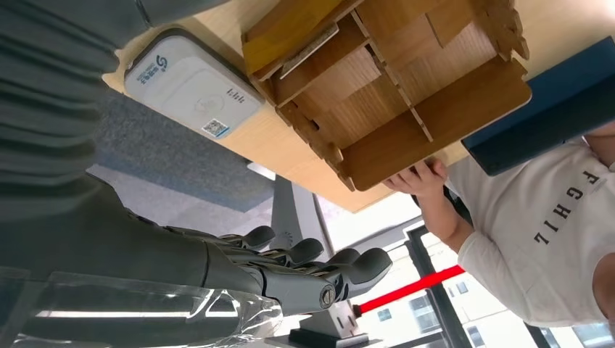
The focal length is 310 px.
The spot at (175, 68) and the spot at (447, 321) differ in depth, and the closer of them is the spot at (175, 68).
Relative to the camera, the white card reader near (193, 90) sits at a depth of 29.3 centimetres.
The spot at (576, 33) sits 42.1 centimetres from the camera.
